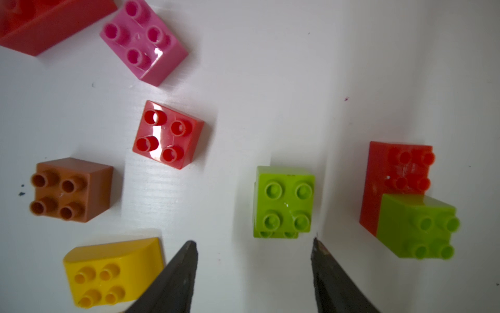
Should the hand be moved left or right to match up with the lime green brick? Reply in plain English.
For the lime green brick, it's right.
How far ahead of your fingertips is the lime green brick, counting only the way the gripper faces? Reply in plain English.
That'd be 2cm.
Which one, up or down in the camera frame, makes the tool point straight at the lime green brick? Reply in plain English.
Up, in the camera frame.
